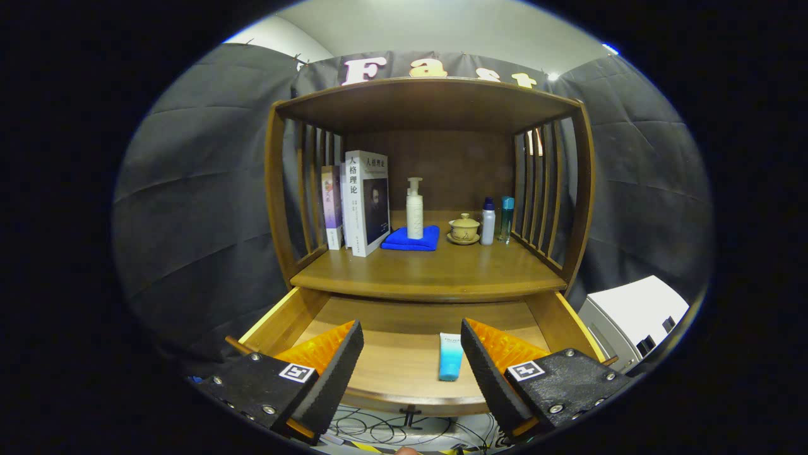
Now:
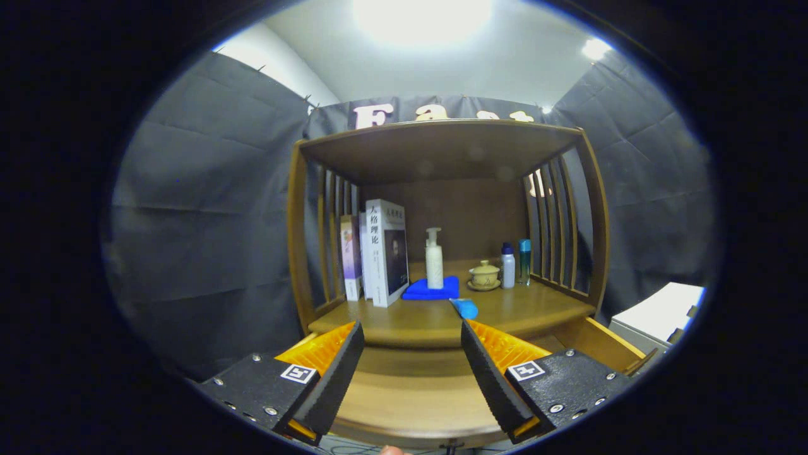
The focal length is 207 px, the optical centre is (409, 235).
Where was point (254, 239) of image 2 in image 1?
[241, 195]
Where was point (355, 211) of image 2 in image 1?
[337, 160]
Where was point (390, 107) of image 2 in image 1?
[383, 60]
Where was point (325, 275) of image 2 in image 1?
[306, 226]
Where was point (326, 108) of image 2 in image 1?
[316, 63]
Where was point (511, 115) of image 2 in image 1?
[513, 75]
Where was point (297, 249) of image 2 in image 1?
[277, 203]
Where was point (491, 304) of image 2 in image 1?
[468, 260]
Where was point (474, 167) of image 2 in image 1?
[462, 120]
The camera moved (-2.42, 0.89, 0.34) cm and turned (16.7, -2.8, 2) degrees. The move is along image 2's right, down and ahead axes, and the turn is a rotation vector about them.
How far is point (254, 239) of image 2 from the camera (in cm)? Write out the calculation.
In image 1: (241, 195)
Lens distortion: too large to triangulate
Depth by eye ≈ 76.4 cm
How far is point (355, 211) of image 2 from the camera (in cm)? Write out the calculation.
In image 1: (337, 160)
Lens distortion: too large to triangulate
Depth by eye ≈ 60.6 cm
